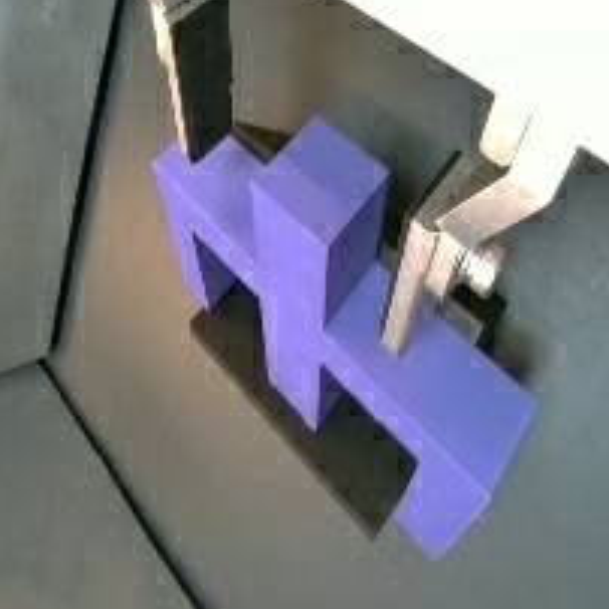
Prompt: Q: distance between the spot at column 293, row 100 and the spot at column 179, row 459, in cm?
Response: 18.8 cm

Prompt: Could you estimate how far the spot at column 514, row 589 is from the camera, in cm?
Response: 20.7 cm

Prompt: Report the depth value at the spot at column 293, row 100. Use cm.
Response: 24.0 cm

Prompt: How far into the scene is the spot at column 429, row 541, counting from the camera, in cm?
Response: 18.6 cm

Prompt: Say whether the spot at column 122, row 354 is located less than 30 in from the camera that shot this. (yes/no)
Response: yes

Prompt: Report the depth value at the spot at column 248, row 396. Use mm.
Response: 225 mm

